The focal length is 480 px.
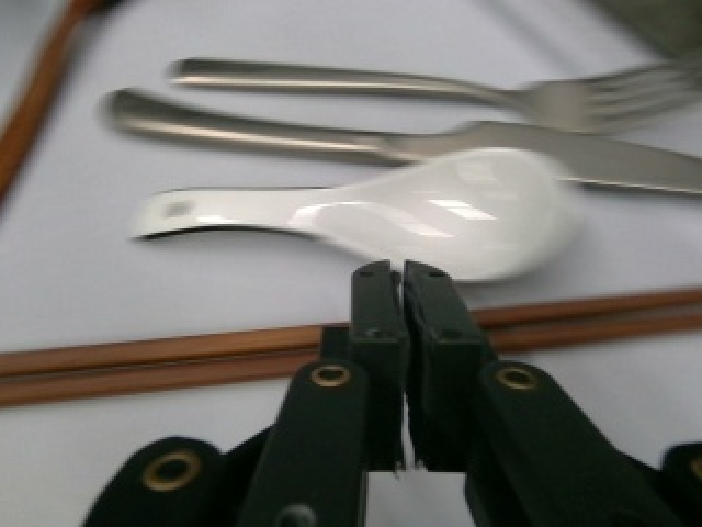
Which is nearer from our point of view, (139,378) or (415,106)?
(139,378)

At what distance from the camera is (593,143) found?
0.151 meters

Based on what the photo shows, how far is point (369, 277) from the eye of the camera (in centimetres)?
9.6

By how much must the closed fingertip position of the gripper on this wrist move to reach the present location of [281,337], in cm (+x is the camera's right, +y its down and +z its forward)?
(-2.8, 1.5, 2.8)

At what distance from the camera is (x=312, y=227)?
0.140 metres

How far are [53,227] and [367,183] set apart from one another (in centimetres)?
11.2

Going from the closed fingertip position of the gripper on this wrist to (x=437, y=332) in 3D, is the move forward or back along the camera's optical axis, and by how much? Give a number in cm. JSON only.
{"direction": "back", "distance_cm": 3.9}

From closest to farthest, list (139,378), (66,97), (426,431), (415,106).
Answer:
1. (426,431)
2. (139,378)
3. (415,106)
4. (66,97)

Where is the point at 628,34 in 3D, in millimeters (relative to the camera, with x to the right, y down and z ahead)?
(100, -82, 171)

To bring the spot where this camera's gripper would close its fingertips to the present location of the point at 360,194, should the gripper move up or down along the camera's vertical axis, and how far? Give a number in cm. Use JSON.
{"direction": "up", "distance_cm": 2.8}

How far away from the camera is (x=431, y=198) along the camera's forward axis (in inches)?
5.52

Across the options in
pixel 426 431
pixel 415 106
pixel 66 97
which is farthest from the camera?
pixel 66 97

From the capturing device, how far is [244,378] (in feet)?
0.444

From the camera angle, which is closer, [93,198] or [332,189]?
[332,189]

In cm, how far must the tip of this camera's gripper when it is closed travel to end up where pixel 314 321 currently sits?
3.7

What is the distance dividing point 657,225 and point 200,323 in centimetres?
14.2

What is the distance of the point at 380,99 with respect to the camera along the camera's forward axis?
0.171 metres

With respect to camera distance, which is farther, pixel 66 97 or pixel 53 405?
pixel 66 97

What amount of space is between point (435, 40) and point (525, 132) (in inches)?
2.16

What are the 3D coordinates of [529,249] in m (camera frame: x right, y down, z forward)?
(0.046, -0.004, 0.123)

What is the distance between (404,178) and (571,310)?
6.2 cm

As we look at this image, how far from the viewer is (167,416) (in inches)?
5.35

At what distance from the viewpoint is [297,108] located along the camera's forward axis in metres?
0.174

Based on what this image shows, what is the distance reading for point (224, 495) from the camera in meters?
0.055

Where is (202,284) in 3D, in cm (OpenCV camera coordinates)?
(-4.7, 0.7, 15.1)

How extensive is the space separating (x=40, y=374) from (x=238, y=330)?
0.199 feet
